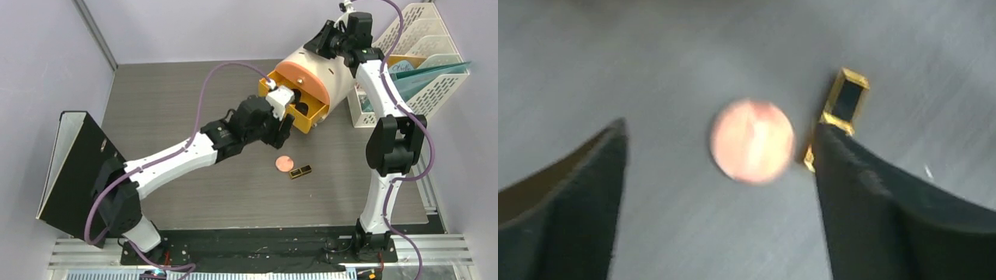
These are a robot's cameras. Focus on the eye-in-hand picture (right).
The compact at x=752, y=140: how wide? Tell me briefly.
Answer:
Best guess: 6.2 cm.
How far back from the lens is the compact at x=752, y=140? Answer in a sentence.
Answer:
I'd say 33.3 cm.
